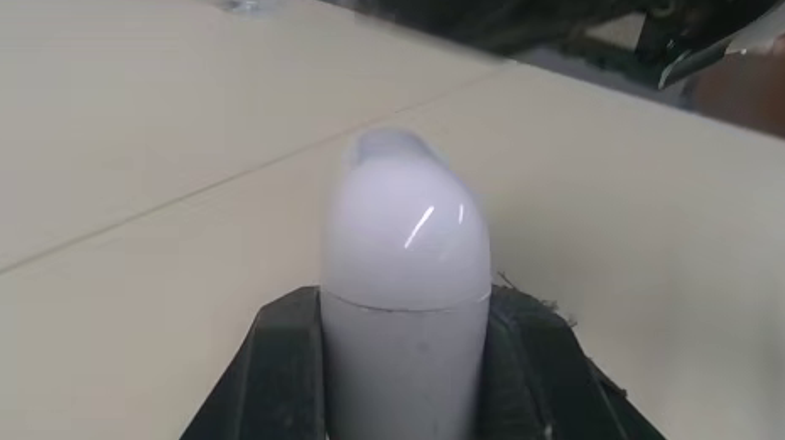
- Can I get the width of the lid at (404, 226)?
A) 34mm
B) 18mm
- B
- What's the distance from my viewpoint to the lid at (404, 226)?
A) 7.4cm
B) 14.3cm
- A
